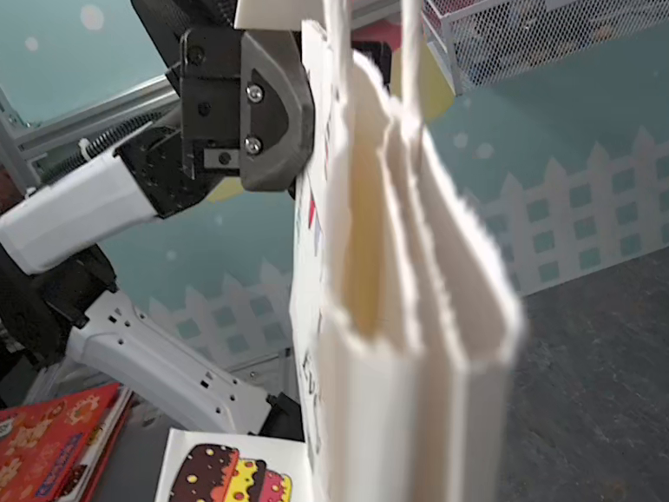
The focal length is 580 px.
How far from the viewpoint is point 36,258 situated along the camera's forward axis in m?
0.491

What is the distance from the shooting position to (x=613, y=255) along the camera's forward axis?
87.4 centimetres

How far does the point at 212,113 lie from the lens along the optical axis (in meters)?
0.272

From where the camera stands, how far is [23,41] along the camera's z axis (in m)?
0.694

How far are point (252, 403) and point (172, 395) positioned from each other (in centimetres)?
7.5

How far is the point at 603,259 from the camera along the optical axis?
0.873 m

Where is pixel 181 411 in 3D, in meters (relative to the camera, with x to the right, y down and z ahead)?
(-0.145, 0.140, 0.550)

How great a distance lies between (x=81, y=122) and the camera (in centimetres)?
72.0

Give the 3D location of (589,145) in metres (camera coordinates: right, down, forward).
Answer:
(0.344, -0.134, 0.795)

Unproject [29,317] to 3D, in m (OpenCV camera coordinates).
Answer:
(-0.272, 0.054, 0.512)

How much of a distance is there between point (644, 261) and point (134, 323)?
66.5cm

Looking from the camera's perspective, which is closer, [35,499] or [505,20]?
[505,20]

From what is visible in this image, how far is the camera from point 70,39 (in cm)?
69.6

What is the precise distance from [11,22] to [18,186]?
18.8cm

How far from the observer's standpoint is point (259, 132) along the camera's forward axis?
260 millimetres

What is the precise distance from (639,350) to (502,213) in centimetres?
24.3

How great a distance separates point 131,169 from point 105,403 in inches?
23.16

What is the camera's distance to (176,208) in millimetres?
412

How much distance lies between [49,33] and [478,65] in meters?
0.506
